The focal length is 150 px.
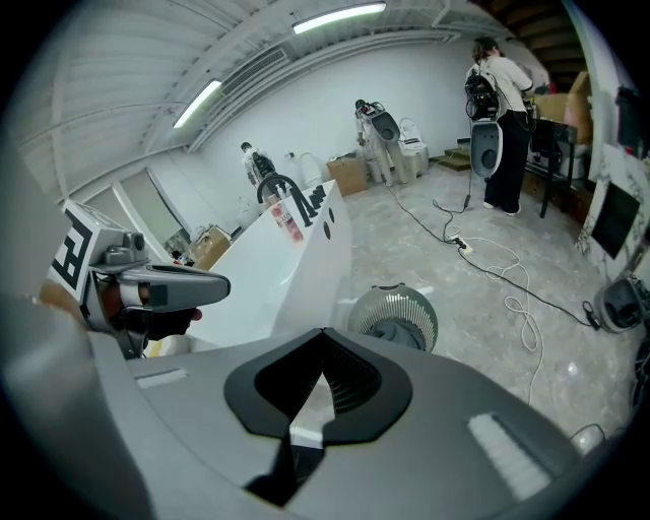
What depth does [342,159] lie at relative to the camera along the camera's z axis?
7.320 feet

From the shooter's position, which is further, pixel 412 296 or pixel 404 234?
pixel 404 234

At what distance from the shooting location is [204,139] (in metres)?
2.50

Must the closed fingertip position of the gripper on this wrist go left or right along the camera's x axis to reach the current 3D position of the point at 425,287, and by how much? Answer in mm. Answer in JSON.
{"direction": "right", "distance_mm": 593}

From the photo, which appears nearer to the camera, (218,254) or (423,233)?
(423,233)

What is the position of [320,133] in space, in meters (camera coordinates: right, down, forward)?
(-0.111, -2.351, 2.531)

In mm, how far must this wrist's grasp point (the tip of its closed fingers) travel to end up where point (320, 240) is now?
633

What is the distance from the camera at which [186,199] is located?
8.511ft

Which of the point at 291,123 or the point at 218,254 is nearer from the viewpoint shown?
the point at 218,254

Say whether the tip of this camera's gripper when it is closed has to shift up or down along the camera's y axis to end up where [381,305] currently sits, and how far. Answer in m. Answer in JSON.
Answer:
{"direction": "down", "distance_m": 0.178}

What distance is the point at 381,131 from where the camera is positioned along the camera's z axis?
163.6 cm

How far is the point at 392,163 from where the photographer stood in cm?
205.7

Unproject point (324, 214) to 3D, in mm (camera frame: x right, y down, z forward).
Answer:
(-10, -228, 859)

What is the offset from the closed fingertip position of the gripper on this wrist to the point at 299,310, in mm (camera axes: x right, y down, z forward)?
(-76, 118, 349)

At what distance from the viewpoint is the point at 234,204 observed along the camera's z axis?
3.65m

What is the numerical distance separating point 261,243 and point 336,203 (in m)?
0.69

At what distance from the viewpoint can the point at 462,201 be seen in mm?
1231

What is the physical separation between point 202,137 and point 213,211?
177.8 cm

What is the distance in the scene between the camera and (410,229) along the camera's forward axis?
1.25 m

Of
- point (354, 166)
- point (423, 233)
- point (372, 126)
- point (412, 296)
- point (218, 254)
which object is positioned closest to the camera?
point (412, 296)

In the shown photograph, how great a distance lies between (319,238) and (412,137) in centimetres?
306.8

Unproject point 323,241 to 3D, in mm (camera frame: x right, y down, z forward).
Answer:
(-13, -68, 755)

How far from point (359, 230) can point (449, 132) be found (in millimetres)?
3014

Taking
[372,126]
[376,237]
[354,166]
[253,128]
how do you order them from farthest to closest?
1. [253,128]
2. [354,166]
3. [372,126]
4. [376,237]

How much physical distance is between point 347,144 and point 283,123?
136.5 cm

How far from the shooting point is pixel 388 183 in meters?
2.13

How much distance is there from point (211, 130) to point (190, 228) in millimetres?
2204
